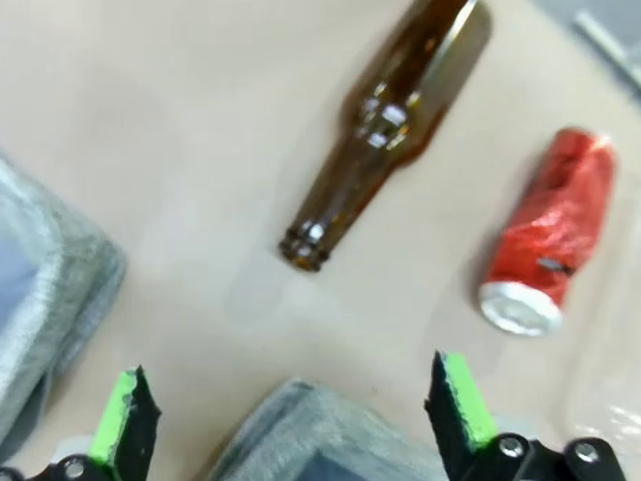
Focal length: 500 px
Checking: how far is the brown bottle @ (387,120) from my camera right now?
~0.257 m
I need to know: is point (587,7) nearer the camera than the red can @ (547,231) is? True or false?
False
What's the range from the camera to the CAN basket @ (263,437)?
~0.243 m
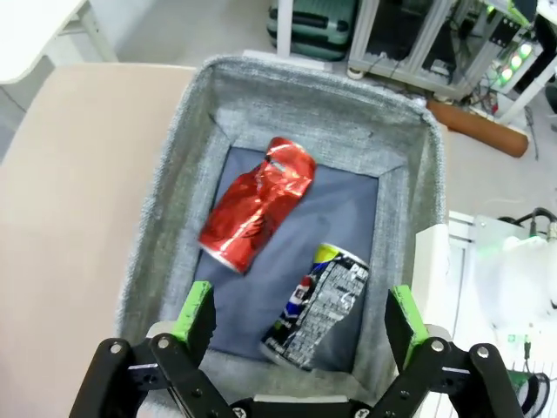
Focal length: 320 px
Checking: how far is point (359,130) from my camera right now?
~0.305 m
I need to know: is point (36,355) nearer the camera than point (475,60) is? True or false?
True
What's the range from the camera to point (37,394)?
~0.243 m
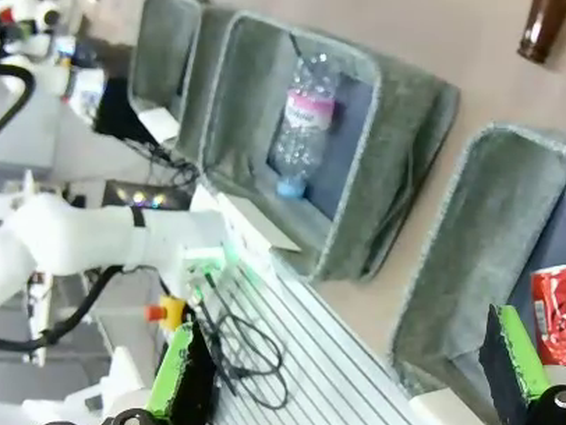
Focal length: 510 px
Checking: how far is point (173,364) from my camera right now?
~0.126 m
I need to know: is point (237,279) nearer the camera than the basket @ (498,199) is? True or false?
False
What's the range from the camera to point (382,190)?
~0.459 m
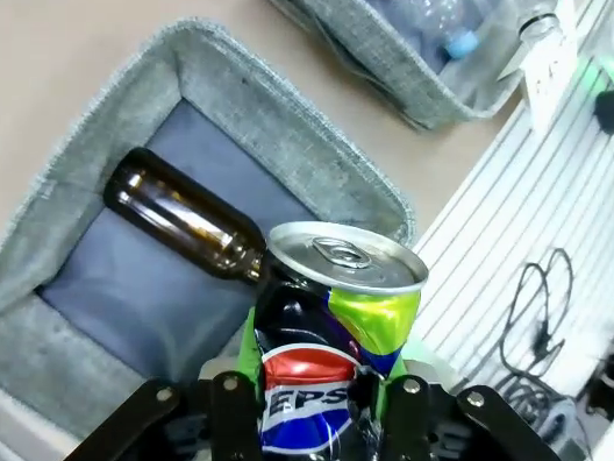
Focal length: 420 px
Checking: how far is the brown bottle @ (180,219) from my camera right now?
~0.298 m
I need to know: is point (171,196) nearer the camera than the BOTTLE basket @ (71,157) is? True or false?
False
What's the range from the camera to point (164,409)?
~0.095 m
